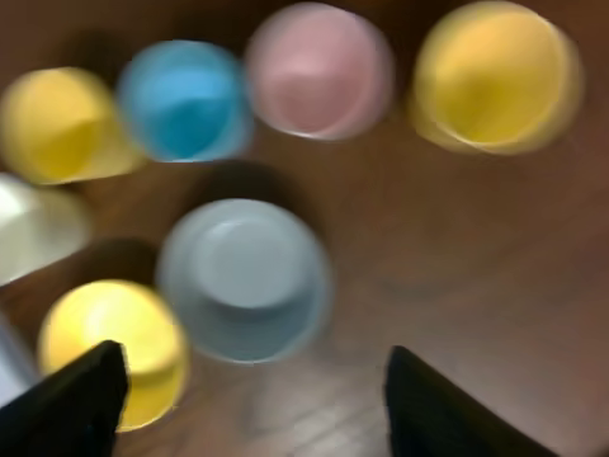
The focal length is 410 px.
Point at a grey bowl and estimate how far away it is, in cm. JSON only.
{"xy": [244, 279], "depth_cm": 33.9}
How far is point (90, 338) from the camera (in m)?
0.363
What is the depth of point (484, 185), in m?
0.301
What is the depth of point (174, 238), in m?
0.320
